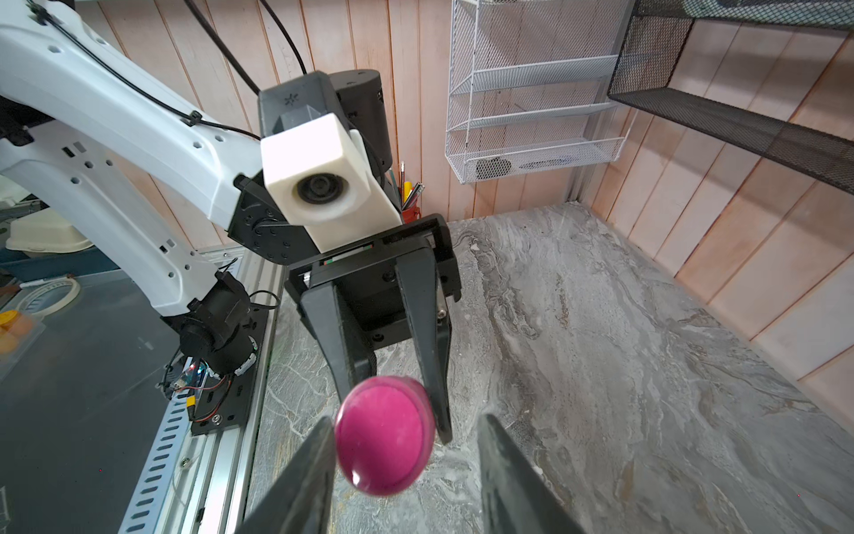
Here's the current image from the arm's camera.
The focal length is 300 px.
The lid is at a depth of 9 centimeters.
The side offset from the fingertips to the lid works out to 1 centimeter to the left.
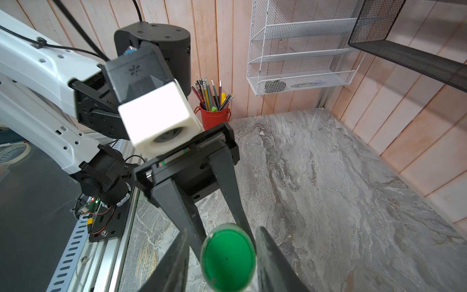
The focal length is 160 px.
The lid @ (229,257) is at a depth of 9 centimeters.
